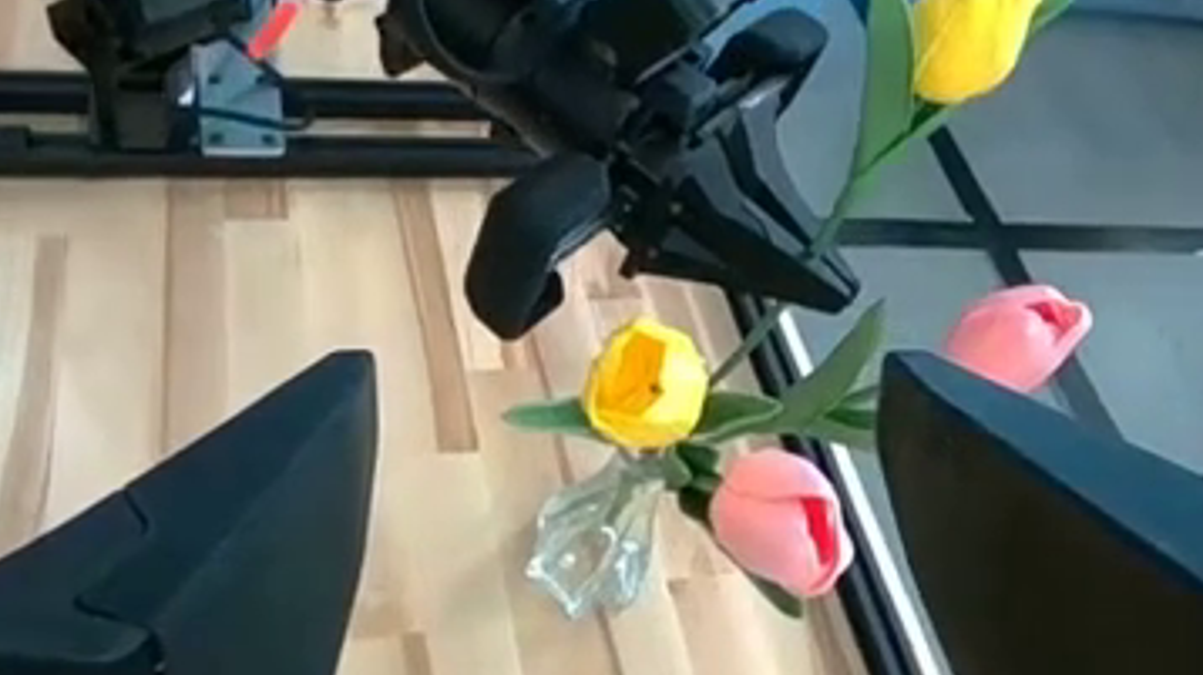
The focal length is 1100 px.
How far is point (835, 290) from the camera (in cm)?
38.3
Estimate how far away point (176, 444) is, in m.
0.567
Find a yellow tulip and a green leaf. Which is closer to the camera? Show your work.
Yellow tulip: pixel (643, 401), depth ~ 29.3 cm
Green leaf: pixel (821, 387), depth ~ 40.0 cm
Comparison: 29.3 < 40.0
Closer: yellow tulip
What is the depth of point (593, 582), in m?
0.562
